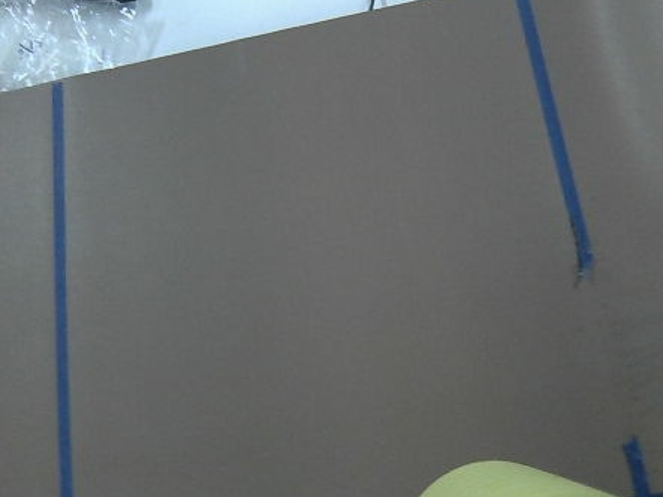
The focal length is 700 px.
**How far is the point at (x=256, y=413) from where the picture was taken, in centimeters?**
Somewhere near 50.1 cm.

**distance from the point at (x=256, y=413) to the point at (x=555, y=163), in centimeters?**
About 28.3 cm.

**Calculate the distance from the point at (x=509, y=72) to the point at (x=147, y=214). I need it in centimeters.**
The distance is about 30.5 cm.

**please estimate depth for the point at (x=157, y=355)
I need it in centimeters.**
Its depth is about 53.0 cm.

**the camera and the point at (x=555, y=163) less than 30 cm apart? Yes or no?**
no

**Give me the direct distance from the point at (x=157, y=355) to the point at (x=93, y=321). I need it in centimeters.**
Around 6.3 cm, point to point.

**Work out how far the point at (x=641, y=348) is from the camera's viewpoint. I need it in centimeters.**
45.6 cm.

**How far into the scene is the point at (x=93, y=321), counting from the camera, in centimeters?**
It's roughly 55.0 cm from the lens.

